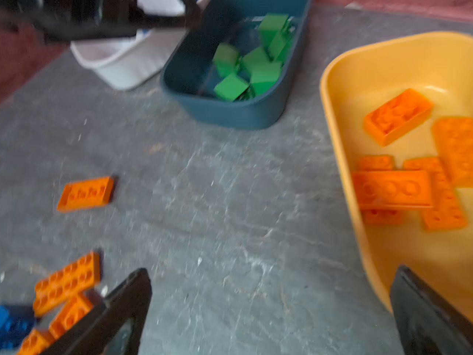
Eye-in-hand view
**Question:** Picture this frame reflected across its vertical center line. On which side of the blue brick at pixel (10, 322), right or left, does the orange plastic brick at pixel (407, 110) land?
1. left
2. right
**Answer:** 1.

**Question:** Suppose a toss meant for the blue brick at pixel (10, 322) hit the orange plastic brick at pixel (407, 110) instead. Did it go wide to the left or right of the target, as seen by the camera?
1. right
2. left
**Answer:** 1.

